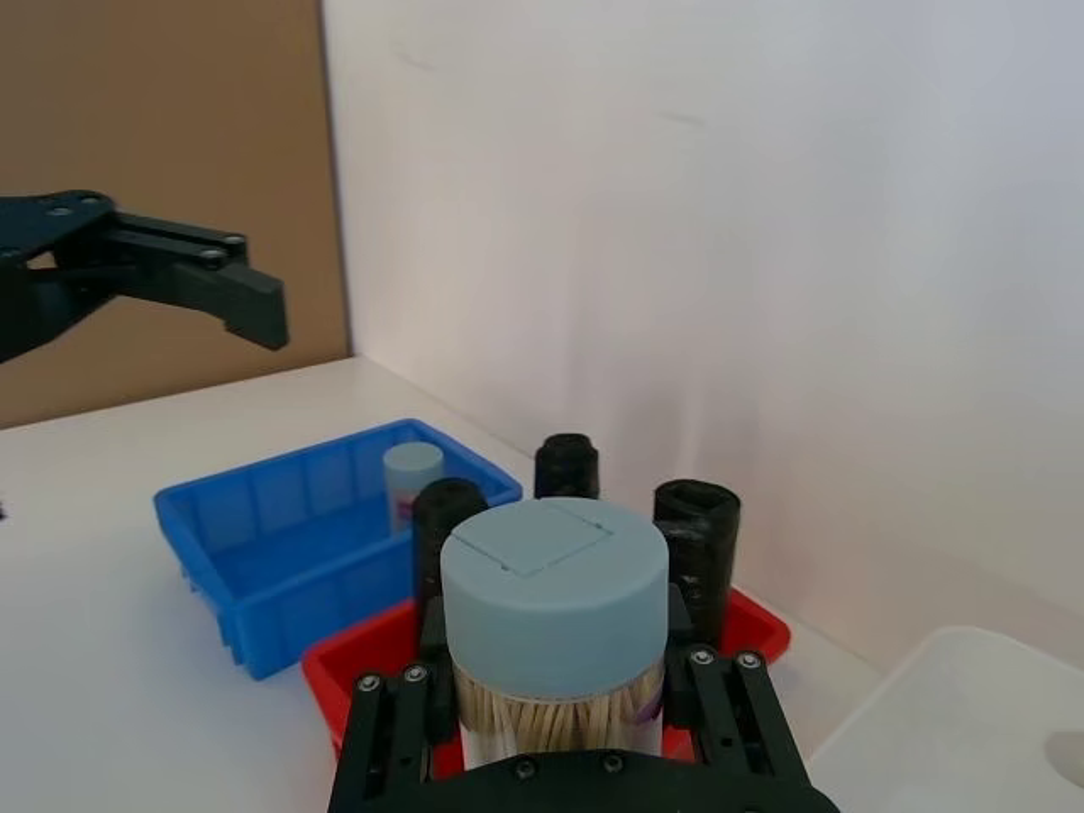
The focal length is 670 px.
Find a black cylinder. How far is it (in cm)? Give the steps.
Pixel: (566, 461)
Opposite edges: (536, 465), (597, 466)
Apparent size = √((597 − 536)² + (466 − 465)²) = 61 px
True size ≈ 3.8 cm
Distance from the camera = focal length × true size / apparent size = 670 × 3.8 / 61 = 41.7 cm
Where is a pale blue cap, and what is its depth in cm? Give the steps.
Pixel: (554, 583)
Opposite edges: (444, 598), (666, 598)
Apparent size = 666 − 444 = 222 px
True size ≈ 4.2 cm
Distance from the camera = focal length × true size / apparent size = 670 × 4.2 / 222 = 12.7 cm
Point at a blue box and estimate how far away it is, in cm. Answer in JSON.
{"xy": [283, 541], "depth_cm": 58.2}
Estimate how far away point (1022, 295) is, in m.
0.352
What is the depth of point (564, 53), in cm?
55.2
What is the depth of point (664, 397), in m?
0.568
